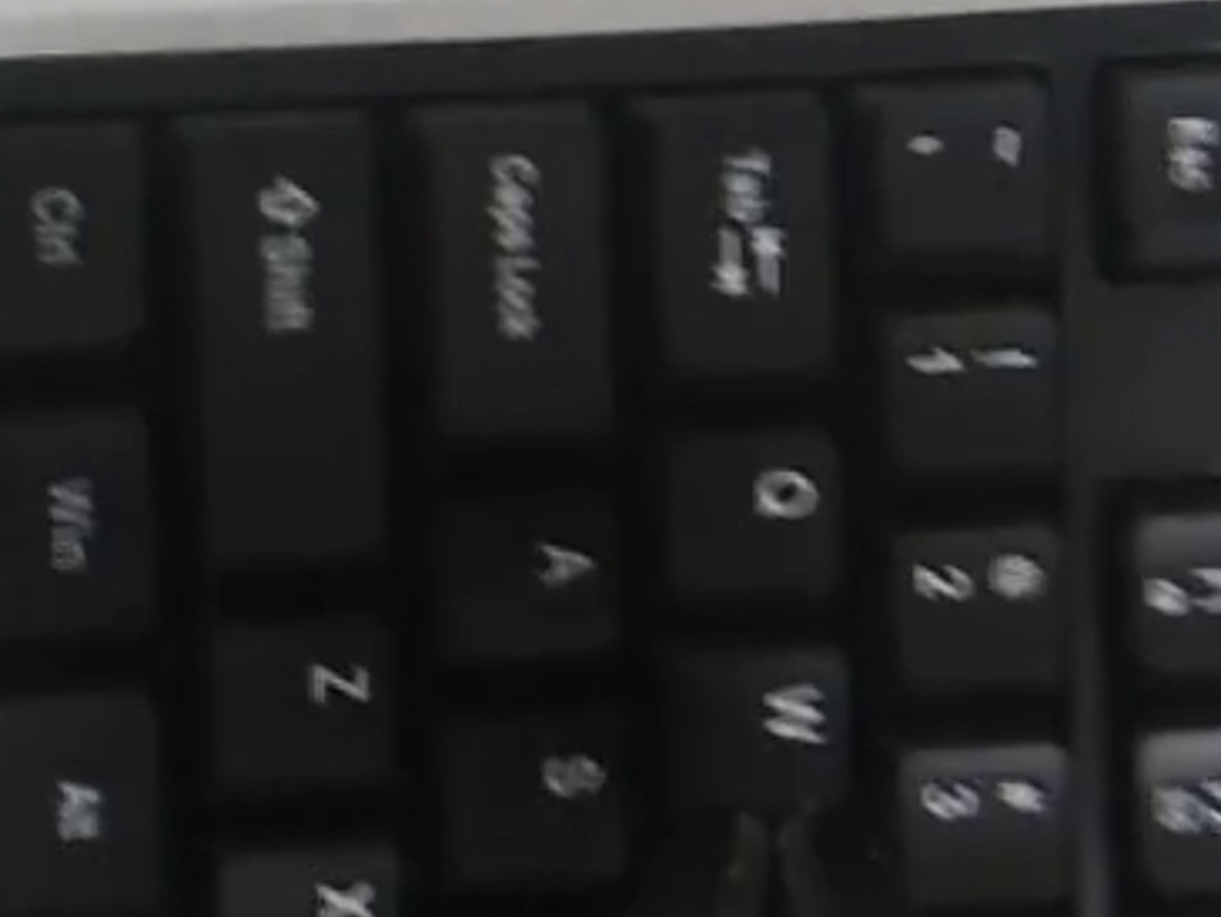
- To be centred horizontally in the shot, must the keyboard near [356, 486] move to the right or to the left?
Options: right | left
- right
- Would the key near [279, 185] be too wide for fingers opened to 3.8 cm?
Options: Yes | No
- No
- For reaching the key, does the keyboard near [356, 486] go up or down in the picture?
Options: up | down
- up
